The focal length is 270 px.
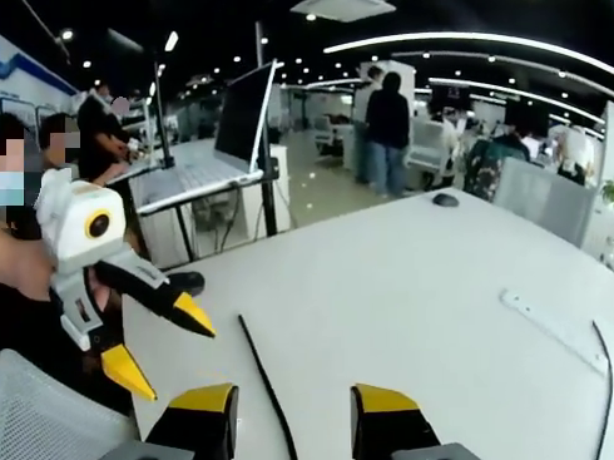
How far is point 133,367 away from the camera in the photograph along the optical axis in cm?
14.6

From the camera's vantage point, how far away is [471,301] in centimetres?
38.7

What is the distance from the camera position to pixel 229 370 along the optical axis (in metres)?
0.282

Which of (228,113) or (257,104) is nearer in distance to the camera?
(257,104)

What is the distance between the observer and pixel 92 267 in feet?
0.598

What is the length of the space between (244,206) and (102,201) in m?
1.891

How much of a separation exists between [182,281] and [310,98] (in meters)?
5.342

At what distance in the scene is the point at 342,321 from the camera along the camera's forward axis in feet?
1.190

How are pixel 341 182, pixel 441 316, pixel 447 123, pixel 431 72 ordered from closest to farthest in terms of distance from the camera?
pixel 441 316, pixel 447 123, pixel 341 182, pixel 431 72

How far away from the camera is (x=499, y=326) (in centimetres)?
32.7

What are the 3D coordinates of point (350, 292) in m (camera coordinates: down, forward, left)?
(0.101, 0.423, -0.072)

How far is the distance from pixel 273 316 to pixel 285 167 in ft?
5.982

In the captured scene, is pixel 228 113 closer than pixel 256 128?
No

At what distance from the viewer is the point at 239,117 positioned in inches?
23.25

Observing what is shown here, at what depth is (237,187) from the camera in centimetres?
51.6

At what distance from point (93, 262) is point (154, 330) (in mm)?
205

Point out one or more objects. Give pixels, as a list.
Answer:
- cable (280, 411)

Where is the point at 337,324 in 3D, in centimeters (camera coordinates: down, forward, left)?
(13.2, 35.9, -4.5)
